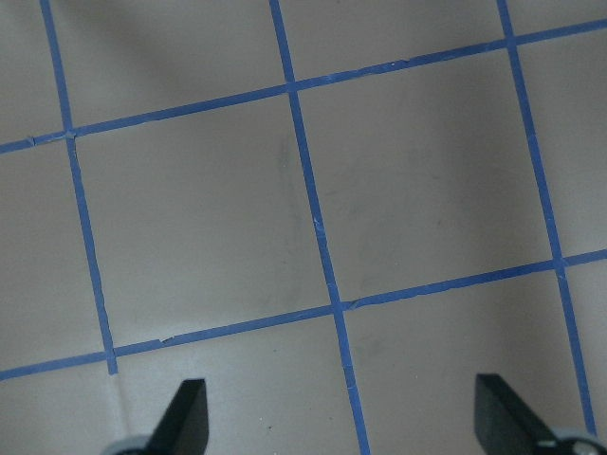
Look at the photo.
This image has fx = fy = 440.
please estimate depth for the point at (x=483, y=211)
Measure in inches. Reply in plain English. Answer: From where the picture was taken, the point at (x=483, y=211) is about 18.3 in away.
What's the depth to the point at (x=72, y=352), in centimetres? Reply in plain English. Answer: Along the camera's viewing axis, the point at (x=72, y=352) is 46.9 cm out.
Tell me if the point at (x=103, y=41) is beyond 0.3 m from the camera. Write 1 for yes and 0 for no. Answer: 1
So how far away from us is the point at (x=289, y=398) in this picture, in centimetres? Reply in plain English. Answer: In this image, the depth of the point at (x=289, y=398) is roughly 46.6 cm.
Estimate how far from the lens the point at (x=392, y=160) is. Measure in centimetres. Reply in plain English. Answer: The point at (x=392, y=160) is at a depth of 46.7 cm.
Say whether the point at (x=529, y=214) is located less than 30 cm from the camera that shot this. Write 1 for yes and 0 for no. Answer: 0
